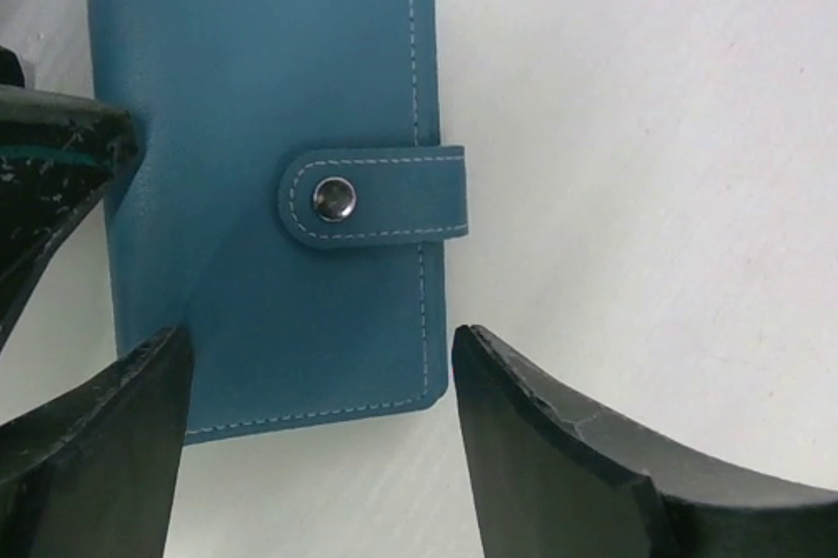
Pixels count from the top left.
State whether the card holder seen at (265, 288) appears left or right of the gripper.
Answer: Left.
